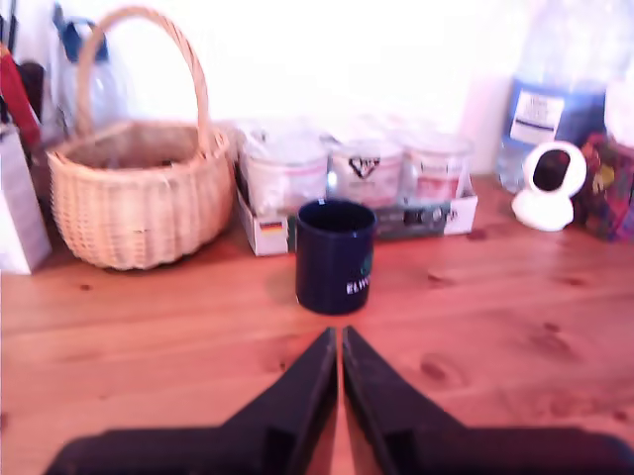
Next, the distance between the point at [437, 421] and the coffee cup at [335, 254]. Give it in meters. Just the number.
0.345
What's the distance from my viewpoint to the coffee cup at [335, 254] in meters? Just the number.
0.424
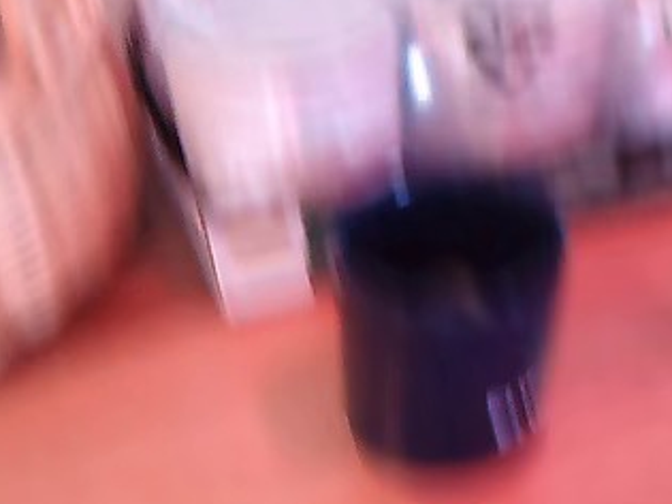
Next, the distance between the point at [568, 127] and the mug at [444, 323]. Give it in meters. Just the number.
0.160
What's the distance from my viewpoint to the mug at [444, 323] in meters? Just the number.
0.292
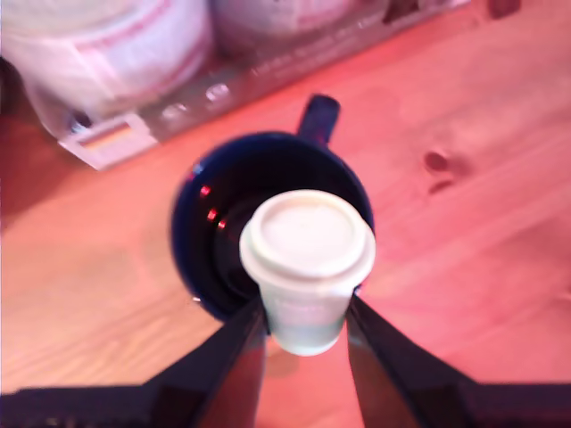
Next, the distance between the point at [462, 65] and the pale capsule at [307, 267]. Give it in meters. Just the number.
0.237
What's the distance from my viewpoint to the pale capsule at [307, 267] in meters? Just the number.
0.092
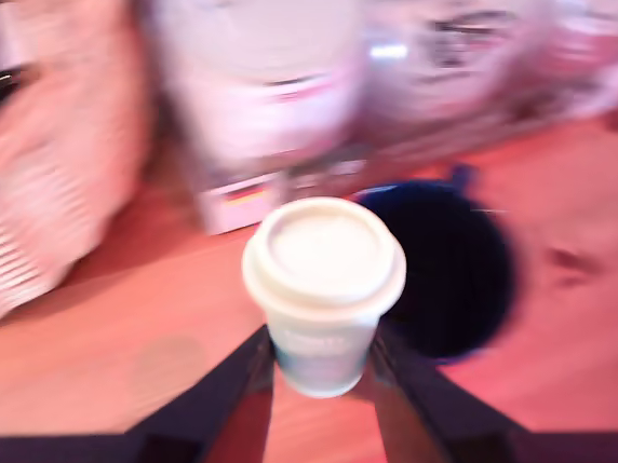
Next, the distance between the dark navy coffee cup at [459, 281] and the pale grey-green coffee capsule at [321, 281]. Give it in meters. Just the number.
0.162
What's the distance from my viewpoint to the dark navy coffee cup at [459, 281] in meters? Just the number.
0.238
